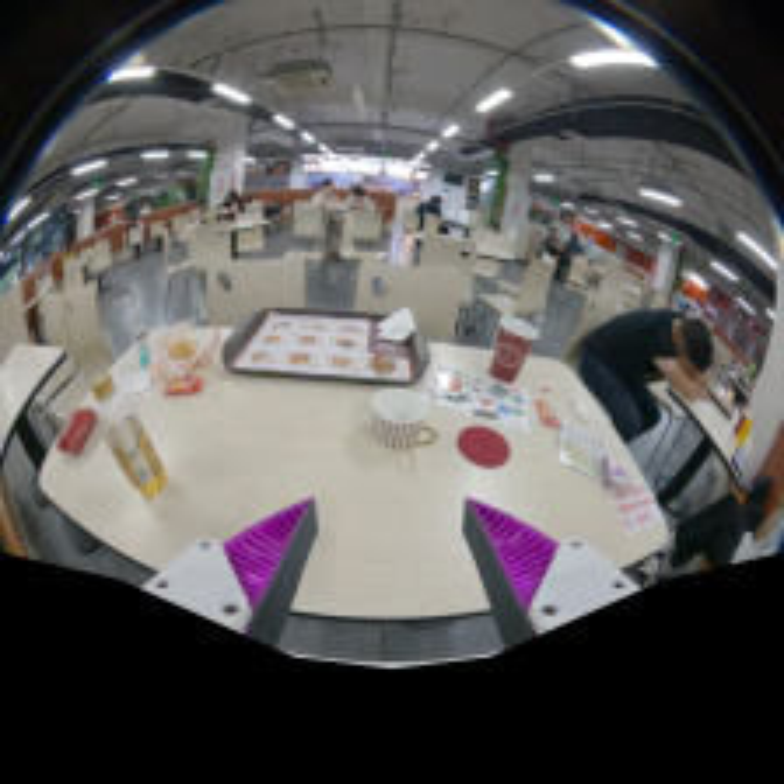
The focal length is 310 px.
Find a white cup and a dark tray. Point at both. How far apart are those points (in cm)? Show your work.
White cup: pixel (400, 407), depth ≈ 45.5 cm
Dark tray: pixel (236, 344), depth ≈ 60.2 cm
Difference in the image plane ≈ 37.7 cm
Depth difference = 60.2 - 45.5 = 14.7 cm
Distance = sqrt(difference in the image plane^2 + depth difference^2) = sqrt(37.7^2 + 14.7^2) = 40.5 cm
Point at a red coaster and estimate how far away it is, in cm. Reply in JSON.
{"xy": [484, 446], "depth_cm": 47.7}
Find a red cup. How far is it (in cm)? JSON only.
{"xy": [516, 337], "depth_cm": 56.0}
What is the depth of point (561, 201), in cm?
558.4
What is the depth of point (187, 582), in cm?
6.0
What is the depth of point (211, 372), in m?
0.537
